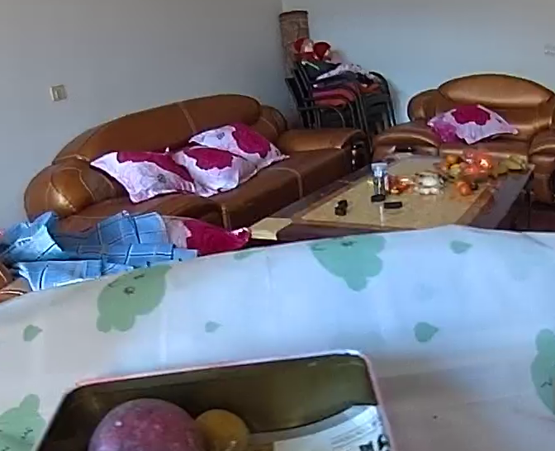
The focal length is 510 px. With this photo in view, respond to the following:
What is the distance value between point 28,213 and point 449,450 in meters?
2.629

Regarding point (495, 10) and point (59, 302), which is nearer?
point (59, 302)

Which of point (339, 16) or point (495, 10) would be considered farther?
point (339, 16)

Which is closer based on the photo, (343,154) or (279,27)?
(343,154)

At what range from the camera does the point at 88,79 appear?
2.800 m

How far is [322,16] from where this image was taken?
434.2 cm

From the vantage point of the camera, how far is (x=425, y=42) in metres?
3.988

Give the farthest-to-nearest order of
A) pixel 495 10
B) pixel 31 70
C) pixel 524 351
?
1. pixel 495 10
2. pixel 31 70
3. pixel 524 351

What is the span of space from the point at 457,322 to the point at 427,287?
0.086 feet

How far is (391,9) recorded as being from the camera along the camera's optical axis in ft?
13.256

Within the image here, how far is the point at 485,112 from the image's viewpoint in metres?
3.289

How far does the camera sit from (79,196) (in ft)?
7.658

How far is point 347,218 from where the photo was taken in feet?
5.413

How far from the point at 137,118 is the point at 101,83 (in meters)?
0.350

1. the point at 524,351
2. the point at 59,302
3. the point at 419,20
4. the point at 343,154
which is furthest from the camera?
the point at 419,20

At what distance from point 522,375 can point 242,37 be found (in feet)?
13.482

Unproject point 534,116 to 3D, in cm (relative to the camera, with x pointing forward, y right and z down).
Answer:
(327.7, 182.0, -88.8)

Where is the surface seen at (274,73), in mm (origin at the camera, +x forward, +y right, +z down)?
(4345, -16, -1361)

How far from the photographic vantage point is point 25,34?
7.942 ft

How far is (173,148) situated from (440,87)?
2.137 meters

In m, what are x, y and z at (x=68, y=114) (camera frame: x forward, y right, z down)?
(2.691, -1.159, -0.689)

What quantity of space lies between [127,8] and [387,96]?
223.0cm

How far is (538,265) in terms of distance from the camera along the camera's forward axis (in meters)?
0.280
